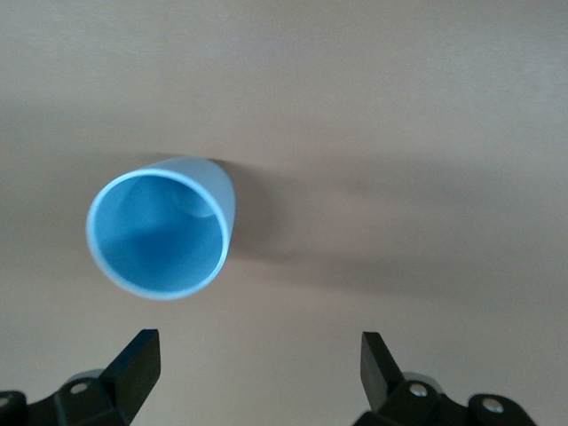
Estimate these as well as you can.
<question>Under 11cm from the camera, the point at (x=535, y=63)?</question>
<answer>No.</answer>
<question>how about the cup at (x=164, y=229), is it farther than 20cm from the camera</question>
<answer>Yes.</answer>
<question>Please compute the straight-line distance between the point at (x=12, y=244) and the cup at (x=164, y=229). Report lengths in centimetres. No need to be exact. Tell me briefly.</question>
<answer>About 16cm, straight-line.</answer>
